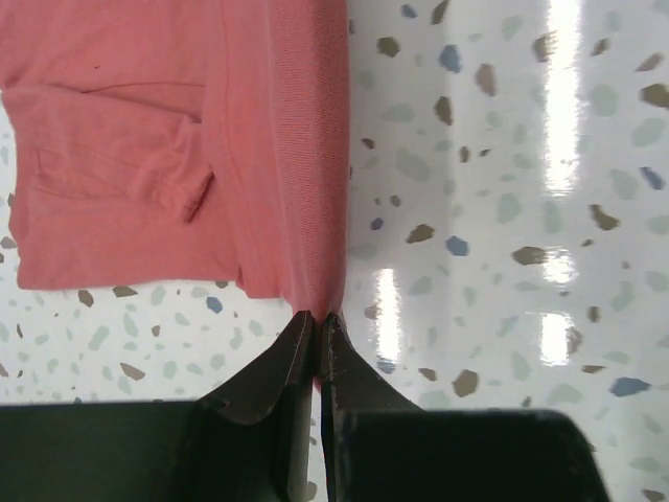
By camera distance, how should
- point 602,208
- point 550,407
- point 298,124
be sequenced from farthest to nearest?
point 550,407
point 602,208
point 298,124

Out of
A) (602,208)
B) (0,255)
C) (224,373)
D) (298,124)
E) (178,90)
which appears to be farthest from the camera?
(0,255)

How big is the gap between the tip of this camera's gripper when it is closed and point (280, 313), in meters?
0.17

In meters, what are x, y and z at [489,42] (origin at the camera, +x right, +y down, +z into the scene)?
(0.093, -0.132, 0.252)

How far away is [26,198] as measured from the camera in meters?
0.36

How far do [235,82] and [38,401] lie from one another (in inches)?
14.67

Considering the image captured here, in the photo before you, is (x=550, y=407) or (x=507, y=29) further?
(x=550, y=407)

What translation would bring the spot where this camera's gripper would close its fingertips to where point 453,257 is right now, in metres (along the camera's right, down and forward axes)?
(0.084, -0.022, 0.126)

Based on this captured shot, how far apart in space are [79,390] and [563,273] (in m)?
0.43

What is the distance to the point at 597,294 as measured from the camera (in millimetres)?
253

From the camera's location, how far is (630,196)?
9.49 inches

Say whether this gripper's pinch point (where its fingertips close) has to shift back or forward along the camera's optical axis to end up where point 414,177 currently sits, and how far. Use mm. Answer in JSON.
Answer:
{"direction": "forward", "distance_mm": 127}

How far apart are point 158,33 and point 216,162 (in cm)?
11.4

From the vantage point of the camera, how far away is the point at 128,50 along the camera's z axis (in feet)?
1.04

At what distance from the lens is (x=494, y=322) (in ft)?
0.89

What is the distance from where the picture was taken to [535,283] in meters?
0.26

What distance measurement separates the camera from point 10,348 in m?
0.41

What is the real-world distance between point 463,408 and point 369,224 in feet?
0.48

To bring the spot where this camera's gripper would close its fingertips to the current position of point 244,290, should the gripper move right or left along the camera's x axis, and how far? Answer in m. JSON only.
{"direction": "left", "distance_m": 0.067}

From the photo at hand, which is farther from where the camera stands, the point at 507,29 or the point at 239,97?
the point at 239,97

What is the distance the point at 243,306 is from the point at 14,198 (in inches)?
9.76

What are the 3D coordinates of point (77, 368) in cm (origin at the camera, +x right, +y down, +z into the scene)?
(-25.0, 10.9, 38.3)

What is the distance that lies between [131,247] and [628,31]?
14.75 inches

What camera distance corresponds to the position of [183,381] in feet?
1.15

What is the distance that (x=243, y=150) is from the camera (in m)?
0.29

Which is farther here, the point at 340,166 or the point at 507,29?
the point at 507,29

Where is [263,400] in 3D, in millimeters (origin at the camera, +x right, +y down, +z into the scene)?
(-14, 27, 75)
